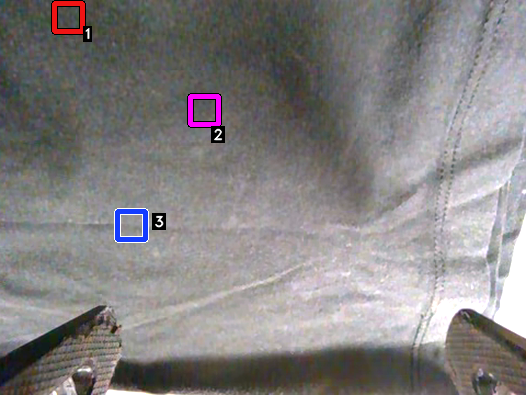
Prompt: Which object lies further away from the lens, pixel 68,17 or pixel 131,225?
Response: pixel 131,225

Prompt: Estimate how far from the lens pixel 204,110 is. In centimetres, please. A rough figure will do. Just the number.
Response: 12

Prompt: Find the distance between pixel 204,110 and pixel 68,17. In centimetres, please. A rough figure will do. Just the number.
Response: 5

